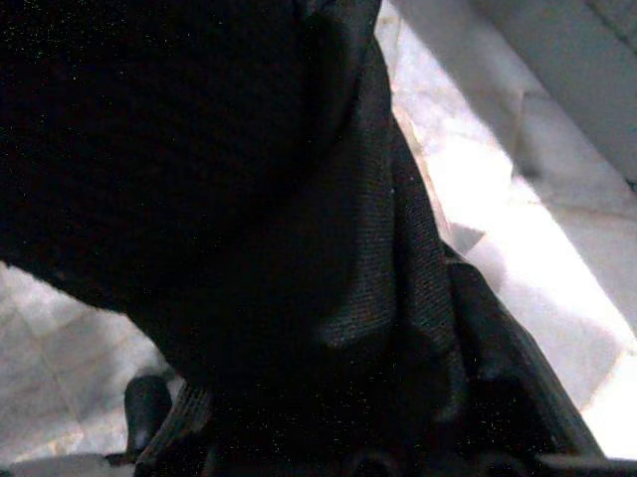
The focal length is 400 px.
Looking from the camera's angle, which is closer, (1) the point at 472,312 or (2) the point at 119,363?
(1) the point at 472,312

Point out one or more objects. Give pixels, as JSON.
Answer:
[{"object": "black garment", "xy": [250, 219]}]

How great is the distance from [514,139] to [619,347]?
0.365 metres

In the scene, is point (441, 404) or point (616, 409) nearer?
point (441, 404)

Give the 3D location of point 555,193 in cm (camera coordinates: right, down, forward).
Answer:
(39.3, -6.6, 66.6)

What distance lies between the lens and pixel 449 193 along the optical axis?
0.674 m

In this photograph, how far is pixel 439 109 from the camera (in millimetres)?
716

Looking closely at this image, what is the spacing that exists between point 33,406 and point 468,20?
98.9 cm

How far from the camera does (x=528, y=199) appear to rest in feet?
2.185

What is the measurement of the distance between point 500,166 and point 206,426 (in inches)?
28.17

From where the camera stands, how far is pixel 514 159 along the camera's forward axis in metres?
0.684

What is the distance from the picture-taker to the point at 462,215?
663 mm

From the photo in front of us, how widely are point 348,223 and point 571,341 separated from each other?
0.697 metres

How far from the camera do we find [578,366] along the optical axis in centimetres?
60.6

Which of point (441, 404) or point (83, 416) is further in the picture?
point (83, 416)

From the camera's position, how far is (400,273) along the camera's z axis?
62mm

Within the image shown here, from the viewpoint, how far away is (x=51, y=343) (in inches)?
25.10

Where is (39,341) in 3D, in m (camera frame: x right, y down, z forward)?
(-0.444, 0.172, 0.639)
